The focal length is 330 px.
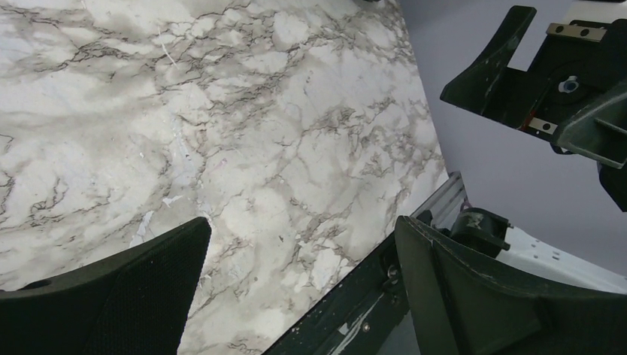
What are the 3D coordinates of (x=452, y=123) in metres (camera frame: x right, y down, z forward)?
(0.324, -0.125, 0.756)

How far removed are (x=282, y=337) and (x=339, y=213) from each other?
0.565 feet

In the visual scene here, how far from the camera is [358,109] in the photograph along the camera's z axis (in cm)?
52.2

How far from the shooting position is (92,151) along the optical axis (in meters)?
0.25

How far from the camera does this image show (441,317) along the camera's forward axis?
0.10 meters

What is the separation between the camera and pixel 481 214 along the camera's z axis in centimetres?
49.1

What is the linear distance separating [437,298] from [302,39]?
41.9 cm

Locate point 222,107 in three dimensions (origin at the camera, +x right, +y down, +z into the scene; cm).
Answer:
(-9.3, -7.2, 33.7)

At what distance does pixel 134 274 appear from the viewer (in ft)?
0.29

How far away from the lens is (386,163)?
0.56 m

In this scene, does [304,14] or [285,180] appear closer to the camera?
[285,180]

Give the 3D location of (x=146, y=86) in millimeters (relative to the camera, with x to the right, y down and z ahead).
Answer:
(-145, -79, 284)

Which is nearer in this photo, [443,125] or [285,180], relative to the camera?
[285,180]

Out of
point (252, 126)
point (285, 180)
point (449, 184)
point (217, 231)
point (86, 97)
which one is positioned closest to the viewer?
point (86, 97)

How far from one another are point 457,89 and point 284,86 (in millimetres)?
209

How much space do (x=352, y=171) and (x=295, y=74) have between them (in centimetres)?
16.0

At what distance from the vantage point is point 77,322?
0.222ft

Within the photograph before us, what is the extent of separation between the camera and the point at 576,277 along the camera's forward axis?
0.41 m

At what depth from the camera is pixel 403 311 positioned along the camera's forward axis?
518 millimetres

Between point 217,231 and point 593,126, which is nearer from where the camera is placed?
point 593,126

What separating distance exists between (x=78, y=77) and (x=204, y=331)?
0.23 metres

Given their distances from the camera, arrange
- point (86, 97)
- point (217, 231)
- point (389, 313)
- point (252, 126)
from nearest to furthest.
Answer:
point (86, 97) < point (217, 231) < point (252, 126) < point (389, 313)

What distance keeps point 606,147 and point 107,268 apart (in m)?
0.31
